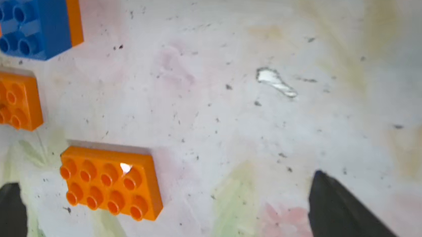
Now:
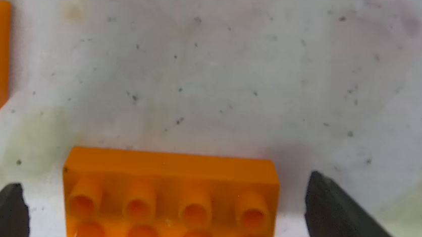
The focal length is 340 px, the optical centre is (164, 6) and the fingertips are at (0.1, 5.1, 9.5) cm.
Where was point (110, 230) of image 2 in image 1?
[83, 188]
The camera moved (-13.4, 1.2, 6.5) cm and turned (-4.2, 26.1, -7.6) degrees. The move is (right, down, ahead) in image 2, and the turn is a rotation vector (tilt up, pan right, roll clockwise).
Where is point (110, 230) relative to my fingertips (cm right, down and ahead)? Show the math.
Same point in image 1: (83, 188)
Lens distortion: small
With the camera's turn undone = (83, 188) rotated by (4.2, -26.1, 7.6) degrees = (-139, 175)
Shift in x = -139 - 110 = -249 px
Pixels from centre = -139 - 164 = -303 px
Depth = (focal length * move right - pixels from centre * move ahead) / shift = (340 * (-13.4) - (-303) * 6.5) / (-249) = (-4556 - (-1969.5)) / (-249) = -2586.5 / (-249) = 10.4 cm
Right of the camera ~ -1.7 cm
Down from the camera ~ 6.4 cm
From the fingertips = (right, down, depth) - fingertips = (-1.7, 6.4, 10.4) - (0.1, 5.1, 9.5) = (-1.8, 1.3, 0.9) cm
If I closed now, would that point be between the fingertips? maybe
